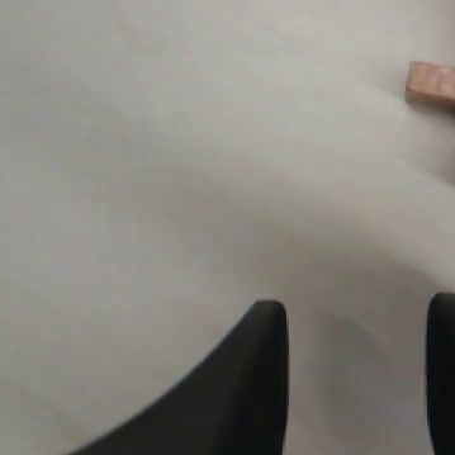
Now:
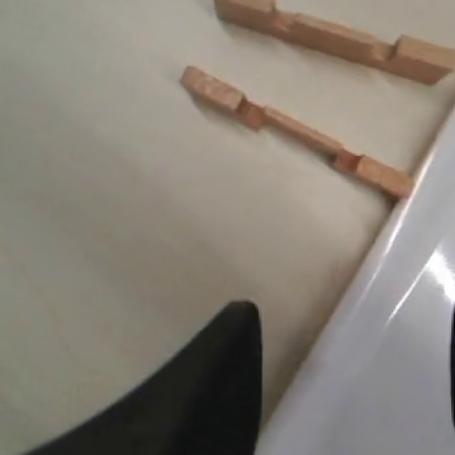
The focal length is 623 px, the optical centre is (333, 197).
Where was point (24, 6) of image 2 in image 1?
[192, 29]
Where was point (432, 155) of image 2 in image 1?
out of view
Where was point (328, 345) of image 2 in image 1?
out of view
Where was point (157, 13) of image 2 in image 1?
out of view
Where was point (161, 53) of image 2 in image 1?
[370, 47]
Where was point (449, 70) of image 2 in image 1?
out of view
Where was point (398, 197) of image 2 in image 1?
out of view
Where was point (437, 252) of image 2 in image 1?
out of view
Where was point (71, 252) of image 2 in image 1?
[313, 325]
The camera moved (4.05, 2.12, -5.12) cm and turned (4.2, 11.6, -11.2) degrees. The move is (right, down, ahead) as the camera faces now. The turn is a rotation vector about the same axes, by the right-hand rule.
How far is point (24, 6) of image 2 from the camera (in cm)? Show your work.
Same point in image 1: (192, 29)
Lens distortion: small
Corrected for the turn = (192, 29) rotated by (-4.2, -11.6, 11.2) degrees = (90, 30)
Shift in x = 90 - 24 = 66 px
Pixels from centre = 90 - 333 = -243 px
Depth = (focal length * move right - pixels from centre * move ahead) / shift = (623 * 4.05 - (-243) * (-5.12)) / 66 = (2523.15 - 1244.16) / 66 = 1278.99 / 66 = 19.4 cm
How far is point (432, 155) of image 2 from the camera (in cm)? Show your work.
Same point in image 1: out of view, so can't triangulate
Depth ~ 20.9 cm
